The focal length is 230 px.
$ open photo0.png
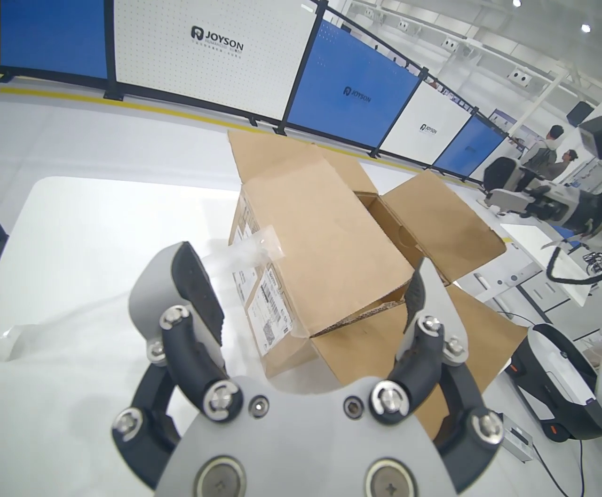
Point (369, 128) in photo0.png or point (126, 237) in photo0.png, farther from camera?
point (369, 128) in photo0.png
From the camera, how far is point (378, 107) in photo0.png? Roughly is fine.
8 ft
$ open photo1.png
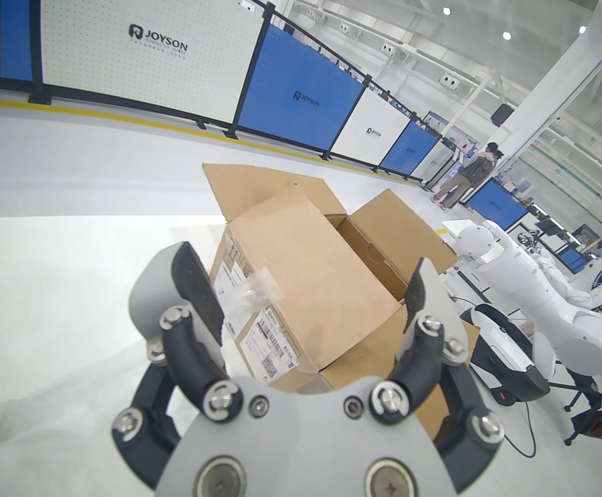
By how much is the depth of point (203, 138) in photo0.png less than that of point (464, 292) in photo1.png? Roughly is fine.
2 ft
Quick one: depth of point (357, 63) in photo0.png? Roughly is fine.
7 ft
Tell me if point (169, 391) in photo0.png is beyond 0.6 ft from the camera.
no
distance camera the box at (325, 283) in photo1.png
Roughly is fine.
1 ft
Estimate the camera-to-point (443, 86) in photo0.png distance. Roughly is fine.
9 ft
